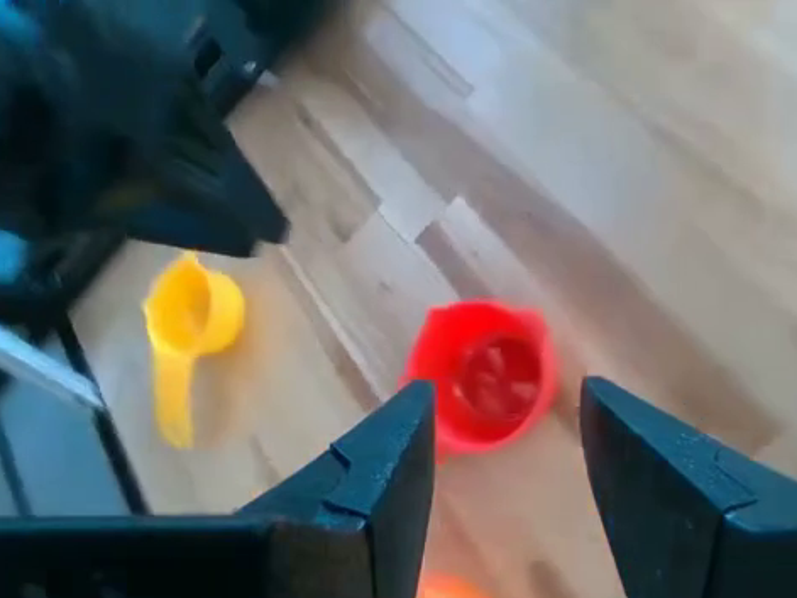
Is pulling the red cup @ (483, 354) to the left in the photo a way to move it away from the yellow cup @ (193, 305)?
no
If the gripper slid straight sideways into the yellow cup @ (193, 305), which side of the yellow cup @ (193, 305), as the camera sees it, would not take the hit, right or left?
left
